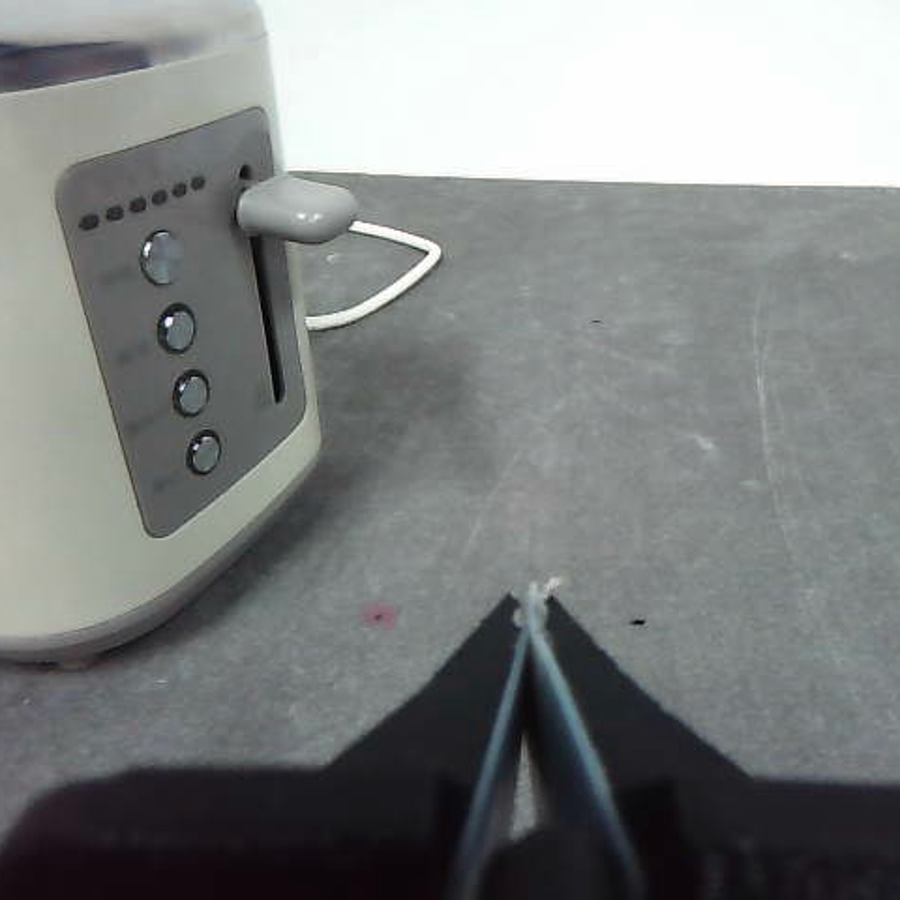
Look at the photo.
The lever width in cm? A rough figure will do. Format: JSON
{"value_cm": 3}
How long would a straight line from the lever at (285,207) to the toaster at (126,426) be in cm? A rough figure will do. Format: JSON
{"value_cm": 8}
